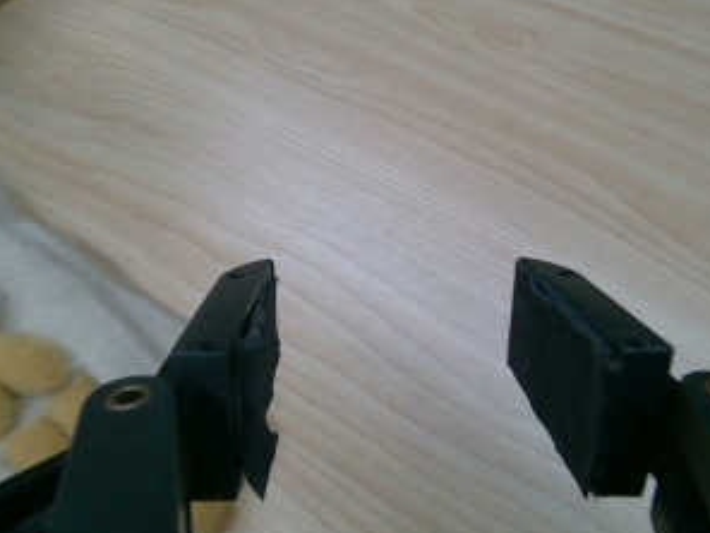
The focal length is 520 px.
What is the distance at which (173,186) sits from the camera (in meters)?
0.250

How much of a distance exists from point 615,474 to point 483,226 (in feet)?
0.527

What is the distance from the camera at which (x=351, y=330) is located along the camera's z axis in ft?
0.684

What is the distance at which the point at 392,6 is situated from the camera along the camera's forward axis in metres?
0.301

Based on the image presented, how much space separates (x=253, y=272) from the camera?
3.89 inches

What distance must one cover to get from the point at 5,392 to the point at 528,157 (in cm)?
22.7

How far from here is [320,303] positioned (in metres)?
0.215

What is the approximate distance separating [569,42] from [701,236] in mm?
126

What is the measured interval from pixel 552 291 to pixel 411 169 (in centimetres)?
16.4

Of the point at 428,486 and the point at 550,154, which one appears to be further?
the point at 550,154

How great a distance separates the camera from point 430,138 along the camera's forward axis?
252 mm

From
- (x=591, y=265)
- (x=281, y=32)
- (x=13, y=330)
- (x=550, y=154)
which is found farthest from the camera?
(x=281, y=32)

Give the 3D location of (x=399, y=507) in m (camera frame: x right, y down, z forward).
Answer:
(0.015, 0.082, 0.177)

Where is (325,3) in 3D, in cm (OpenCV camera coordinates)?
(-1.8, -15.6, 30.7)

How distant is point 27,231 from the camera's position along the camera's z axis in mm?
205

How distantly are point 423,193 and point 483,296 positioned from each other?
0.056m

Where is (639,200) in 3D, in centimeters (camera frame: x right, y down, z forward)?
(12.4, -2.9, 22.7)

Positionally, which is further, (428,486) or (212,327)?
(428,486)

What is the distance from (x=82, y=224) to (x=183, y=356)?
0.675ft

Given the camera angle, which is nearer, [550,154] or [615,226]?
[615,226]

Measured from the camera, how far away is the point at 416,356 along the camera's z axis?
0.202 metres

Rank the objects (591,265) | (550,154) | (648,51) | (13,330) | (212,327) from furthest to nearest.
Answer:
(648,51)
(550,154)
(591,265)
(13,330)
(212,327)

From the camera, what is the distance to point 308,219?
23.5cm
